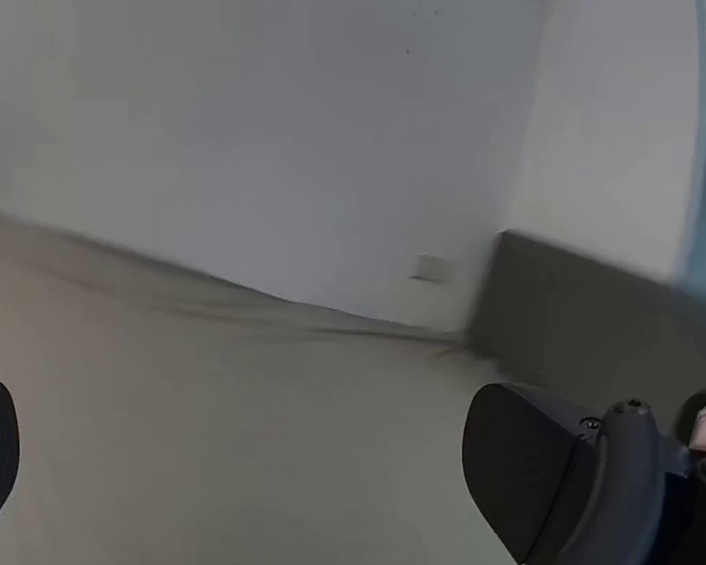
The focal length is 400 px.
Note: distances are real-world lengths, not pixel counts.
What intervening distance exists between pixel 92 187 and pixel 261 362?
0.86m

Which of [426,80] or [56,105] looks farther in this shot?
[426,80]

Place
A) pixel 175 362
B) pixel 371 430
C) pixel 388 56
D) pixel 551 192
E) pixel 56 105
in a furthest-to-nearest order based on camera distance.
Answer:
pixel 551 192 → pixel 388 56 → pixel 56 105 → pixel 371 430 → pixel 175 362

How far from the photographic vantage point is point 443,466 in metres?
0.86

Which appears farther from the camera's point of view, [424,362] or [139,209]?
[424,362]

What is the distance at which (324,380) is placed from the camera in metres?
1.05

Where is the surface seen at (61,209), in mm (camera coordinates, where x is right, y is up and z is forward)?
(-1018, 220, 1143)

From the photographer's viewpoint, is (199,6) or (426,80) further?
(426,80)

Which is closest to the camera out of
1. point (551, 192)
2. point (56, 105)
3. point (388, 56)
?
point (56, 105)

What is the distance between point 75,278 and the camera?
2.995 feet

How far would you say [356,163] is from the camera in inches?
56.96

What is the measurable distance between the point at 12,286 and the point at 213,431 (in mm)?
594

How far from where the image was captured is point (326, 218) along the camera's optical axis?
58.06 inches

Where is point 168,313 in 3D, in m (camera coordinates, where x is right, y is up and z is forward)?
(-0.492, -0.099, 1.021)

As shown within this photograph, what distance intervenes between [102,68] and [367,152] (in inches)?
39.89

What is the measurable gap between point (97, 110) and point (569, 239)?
1.75 metres

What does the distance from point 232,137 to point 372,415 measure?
0.98m

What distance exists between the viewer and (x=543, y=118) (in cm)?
158.3

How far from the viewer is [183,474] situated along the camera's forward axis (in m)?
0.55

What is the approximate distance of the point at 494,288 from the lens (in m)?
1.64

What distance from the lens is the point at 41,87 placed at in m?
0.96

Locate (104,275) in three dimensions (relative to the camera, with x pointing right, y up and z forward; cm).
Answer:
(-71.4, -0.4, 102.0)

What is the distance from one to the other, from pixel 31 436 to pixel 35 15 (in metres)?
1.39
